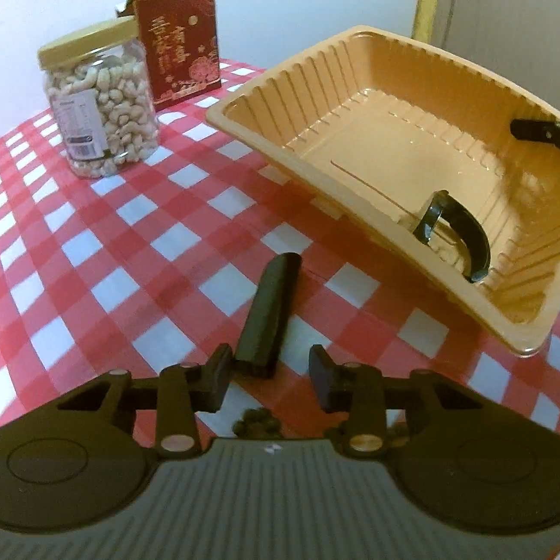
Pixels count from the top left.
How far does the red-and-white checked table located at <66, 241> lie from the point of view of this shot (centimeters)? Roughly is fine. It's roughly 22 cm from the lens.
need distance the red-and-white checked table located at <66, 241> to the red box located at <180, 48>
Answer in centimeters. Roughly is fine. I get 26 cm.
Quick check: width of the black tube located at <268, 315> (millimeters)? Roughly 22 mm.
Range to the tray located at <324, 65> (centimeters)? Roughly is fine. The tray located at <324, 65> sits about 25 cm away.
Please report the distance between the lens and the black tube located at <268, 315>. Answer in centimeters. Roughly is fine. Depth: 17 cm.
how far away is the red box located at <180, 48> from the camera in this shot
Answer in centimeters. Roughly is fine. The depth is 30 cm.
